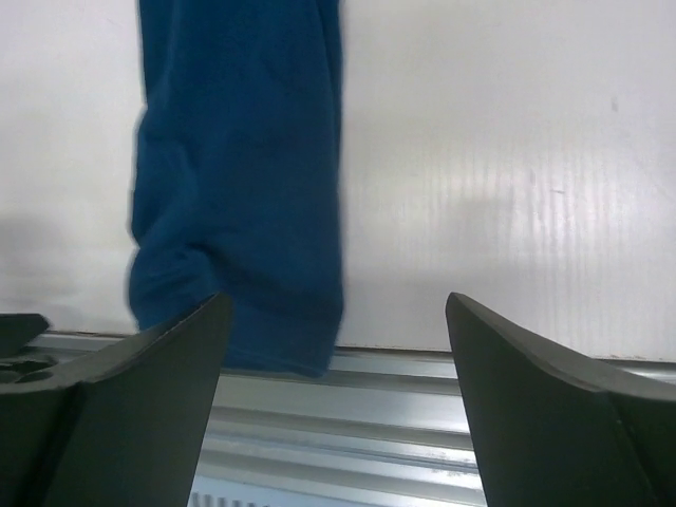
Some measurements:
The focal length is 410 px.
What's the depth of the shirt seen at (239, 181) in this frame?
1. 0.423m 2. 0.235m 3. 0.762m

2

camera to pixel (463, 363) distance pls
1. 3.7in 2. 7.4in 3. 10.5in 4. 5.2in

4

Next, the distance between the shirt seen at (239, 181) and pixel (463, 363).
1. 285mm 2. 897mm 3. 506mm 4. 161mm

4

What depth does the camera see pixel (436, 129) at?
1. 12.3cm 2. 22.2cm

2

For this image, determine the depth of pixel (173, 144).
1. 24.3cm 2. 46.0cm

1

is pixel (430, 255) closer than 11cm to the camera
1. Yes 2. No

2

